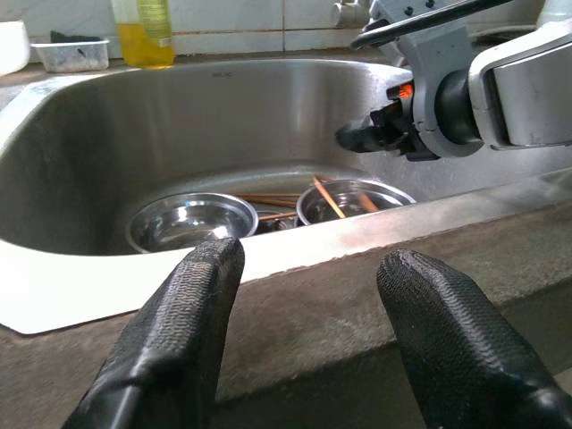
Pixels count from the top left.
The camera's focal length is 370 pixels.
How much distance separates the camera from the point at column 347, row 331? About 104 mm from the camera.
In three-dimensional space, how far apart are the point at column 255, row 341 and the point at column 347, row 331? Somewhere around 26 mm.
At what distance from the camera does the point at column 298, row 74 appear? The depth is 557 mm.
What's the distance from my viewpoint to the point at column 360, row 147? Somewhere near 289 mm.
